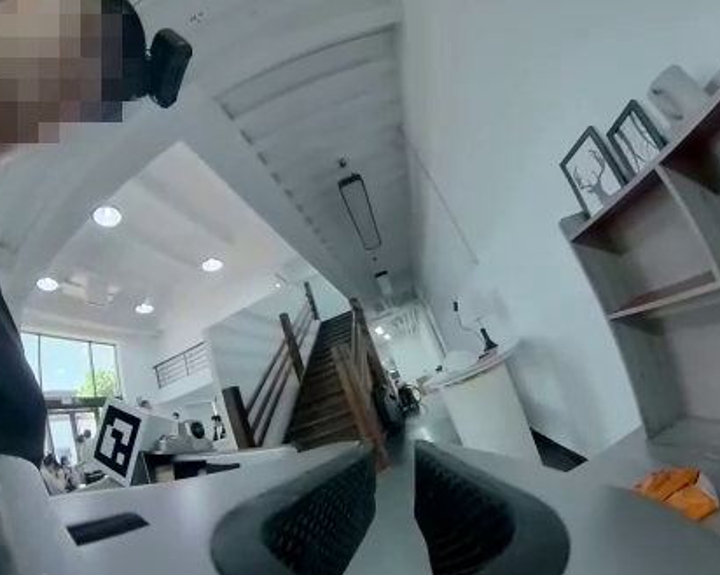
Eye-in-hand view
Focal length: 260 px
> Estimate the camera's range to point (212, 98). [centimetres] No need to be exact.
131 cm
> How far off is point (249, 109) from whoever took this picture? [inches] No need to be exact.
59 in
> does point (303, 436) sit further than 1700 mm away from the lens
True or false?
true
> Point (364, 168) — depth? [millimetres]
2315 mm
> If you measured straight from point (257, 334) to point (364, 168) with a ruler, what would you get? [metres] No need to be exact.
2.84 m
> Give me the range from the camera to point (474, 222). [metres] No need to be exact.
1.40 m
